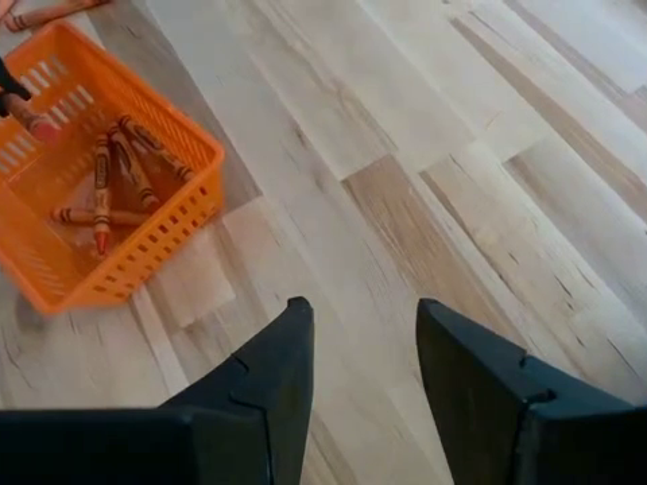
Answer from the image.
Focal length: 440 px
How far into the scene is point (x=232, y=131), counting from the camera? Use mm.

292 millimetres.

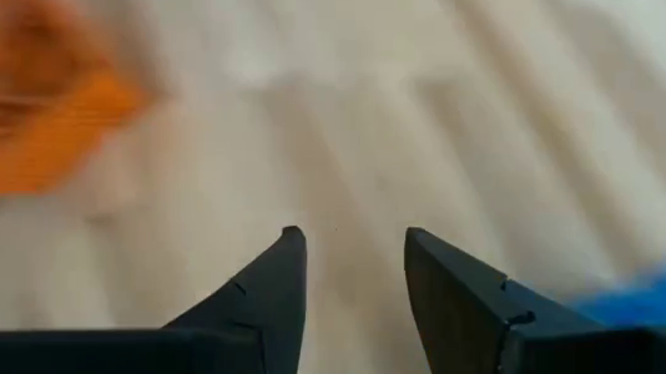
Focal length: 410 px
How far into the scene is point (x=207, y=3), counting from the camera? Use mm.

263 millimetres.

